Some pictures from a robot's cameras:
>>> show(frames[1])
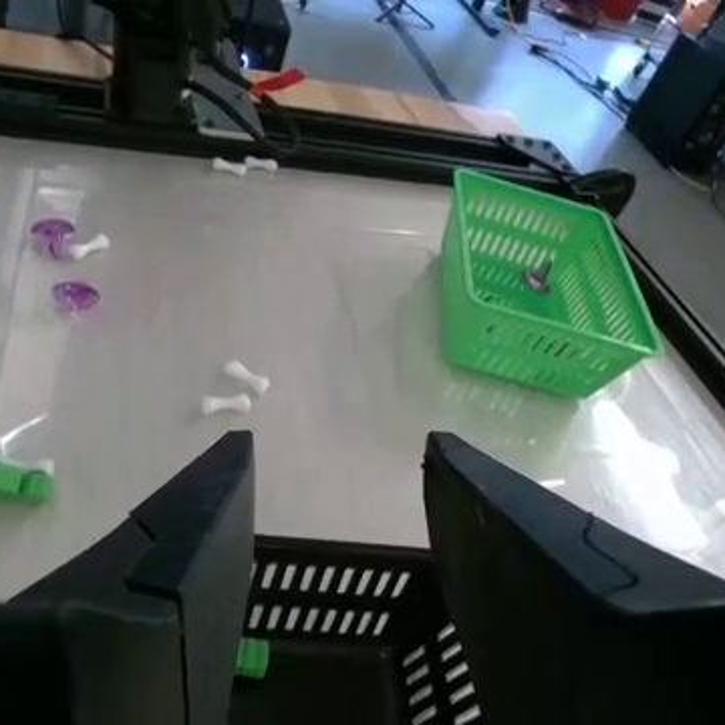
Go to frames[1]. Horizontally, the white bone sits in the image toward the left.
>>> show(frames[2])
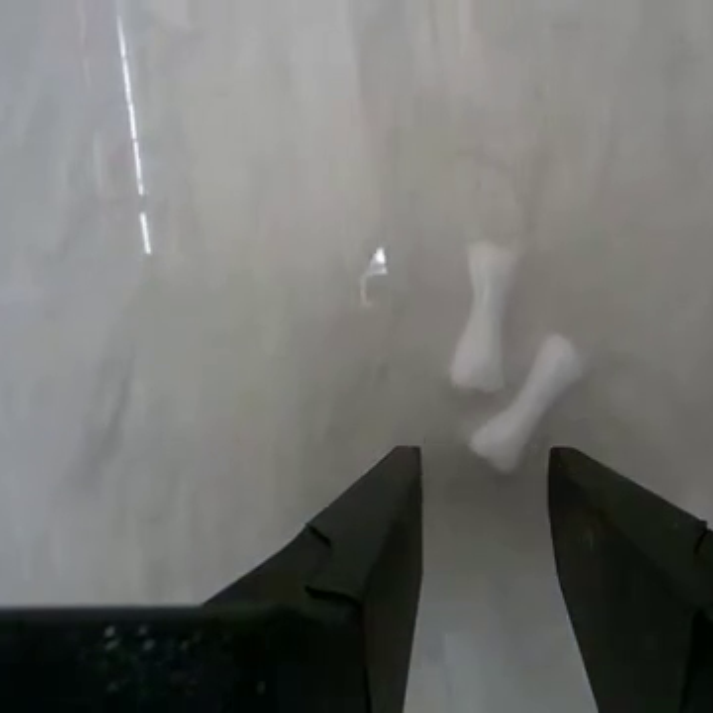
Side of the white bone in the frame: right.
